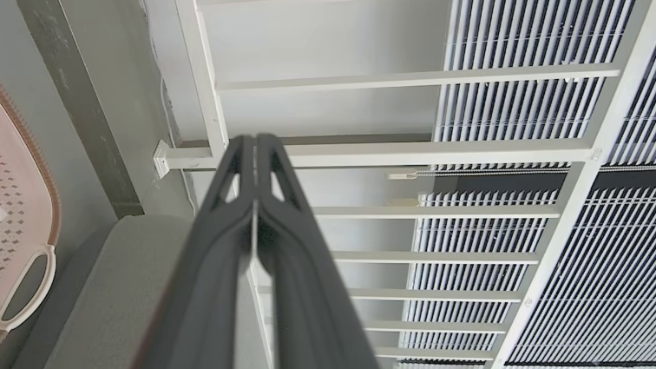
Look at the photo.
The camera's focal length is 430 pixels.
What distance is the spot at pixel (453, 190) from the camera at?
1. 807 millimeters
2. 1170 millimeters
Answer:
2
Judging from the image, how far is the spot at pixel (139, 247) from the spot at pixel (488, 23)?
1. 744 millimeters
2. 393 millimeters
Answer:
1
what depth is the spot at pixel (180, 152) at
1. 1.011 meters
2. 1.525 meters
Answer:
1
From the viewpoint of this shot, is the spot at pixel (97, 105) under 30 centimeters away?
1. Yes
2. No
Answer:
2
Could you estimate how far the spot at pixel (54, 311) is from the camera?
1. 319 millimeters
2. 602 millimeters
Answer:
2
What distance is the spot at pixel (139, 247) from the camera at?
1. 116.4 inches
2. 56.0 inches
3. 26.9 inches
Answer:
3
